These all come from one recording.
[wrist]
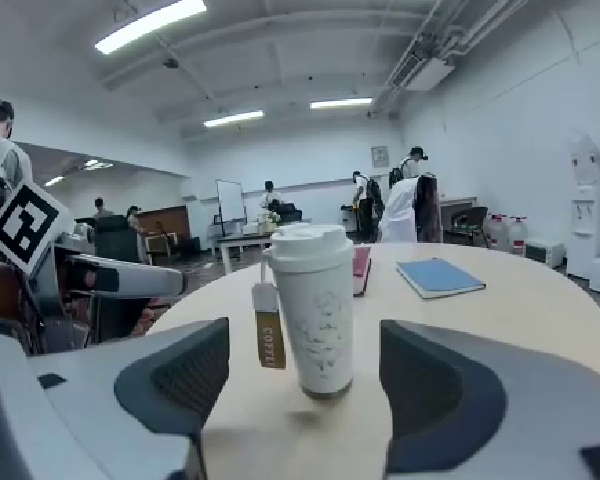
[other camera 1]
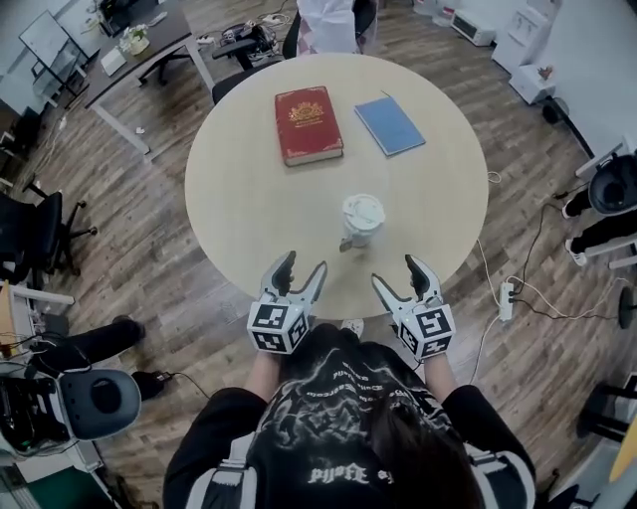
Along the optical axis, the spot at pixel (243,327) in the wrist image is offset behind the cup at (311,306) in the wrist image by 0.2 metres.
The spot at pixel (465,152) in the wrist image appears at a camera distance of 2.8 metres.
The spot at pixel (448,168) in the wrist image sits 3.3 metres from the camera.
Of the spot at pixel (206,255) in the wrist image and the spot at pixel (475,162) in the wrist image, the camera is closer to the spot at pixel (475,162) in the wrist image.
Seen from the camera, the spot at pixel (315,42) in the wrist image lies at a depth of 2.5 metres.
